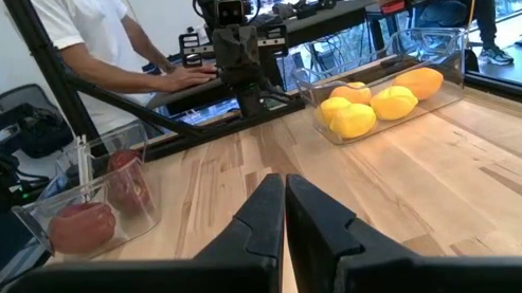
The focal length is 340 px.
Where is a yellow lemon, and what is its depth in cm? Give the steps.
Location: (394, 102)
Edges: (377, 114), (410, 92)
Apparent size = √((410 − 377)² + (114 − 92)²) = 40 px
Physical size ≈ 6.0 cm
Distance = focal length × physical size / apparent size = 340 × 6.0 / 40 = 51.0 cm
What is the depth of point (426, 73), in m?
0.564
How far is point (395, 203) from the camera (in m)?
0.373
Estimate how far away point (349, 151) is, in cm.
51.3
